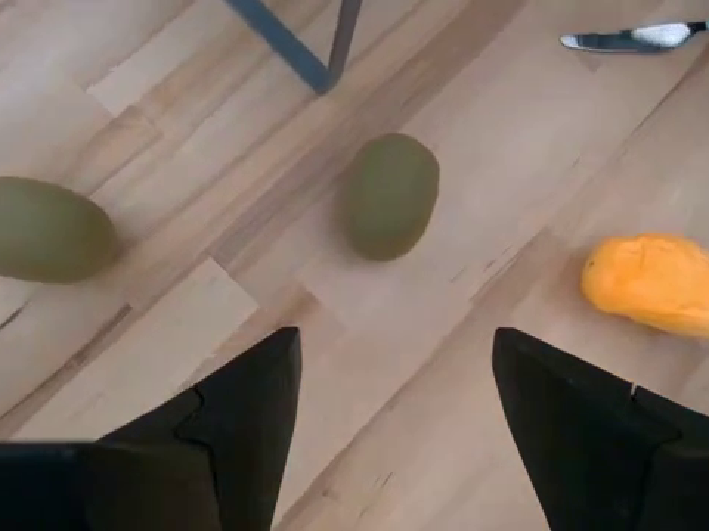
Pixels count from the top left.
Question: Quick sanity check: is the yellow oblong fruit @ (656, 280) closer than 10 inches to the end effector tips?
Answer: yes

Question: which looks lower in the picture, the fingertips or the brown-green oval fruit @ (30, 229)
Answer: the fingertips

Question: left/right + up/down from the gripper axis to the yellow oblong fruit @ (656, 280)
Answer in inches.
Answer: 6.1 to the right, then 1.6 down

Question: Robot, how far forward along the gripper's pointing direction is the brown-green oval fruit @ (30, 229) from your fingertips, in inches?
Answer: 4.7

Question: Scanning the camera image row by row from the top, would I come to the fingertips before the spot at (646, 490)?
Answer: yes

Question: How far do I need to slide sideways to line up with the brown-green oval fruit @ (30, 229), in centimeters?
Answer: 16.4 to the left

